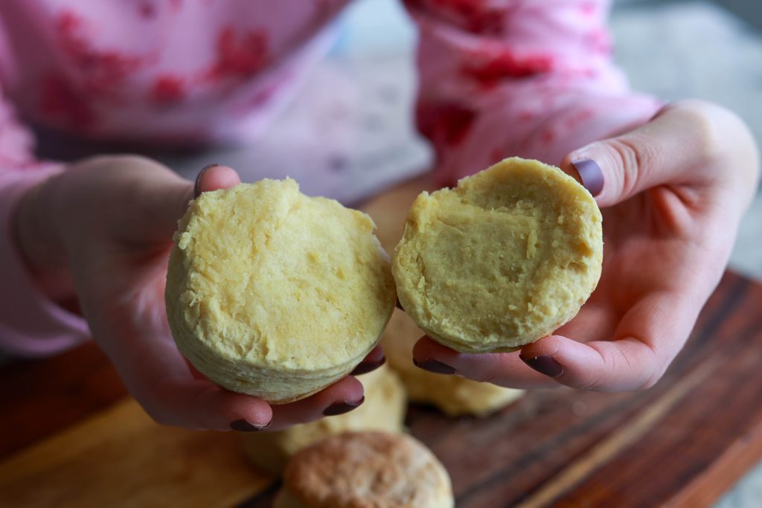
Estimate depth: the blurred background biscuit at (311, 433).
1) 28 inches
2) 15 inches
2
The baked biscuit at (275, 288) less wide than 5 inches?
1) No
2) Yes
2
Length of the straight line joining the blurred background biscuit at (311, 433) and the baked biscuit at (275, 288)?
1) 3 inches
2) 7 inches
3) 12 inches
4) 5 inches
4
